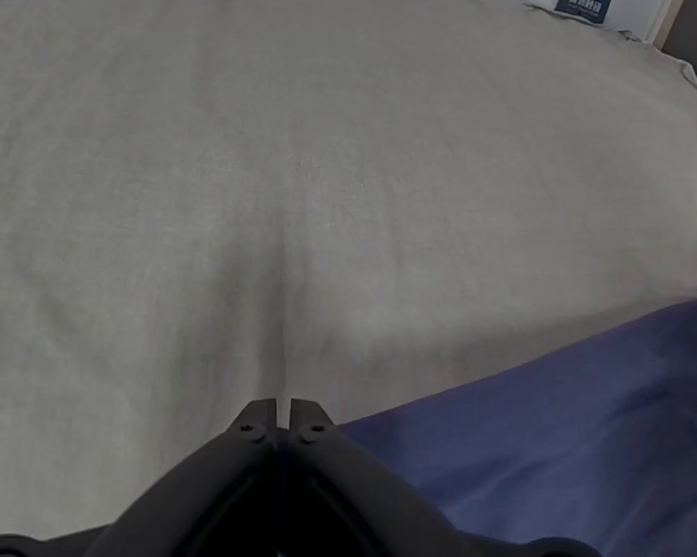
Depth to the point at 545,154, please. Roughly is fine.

The point at 545,154 sits 36 centimetres from the camera.

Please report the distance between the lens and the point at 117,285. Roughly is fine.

The point at 117,285 sits 22 centimetres from the camera.

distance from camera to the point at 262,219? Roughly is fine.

The scene depth at the point at 262,219 is 26 centimetres.

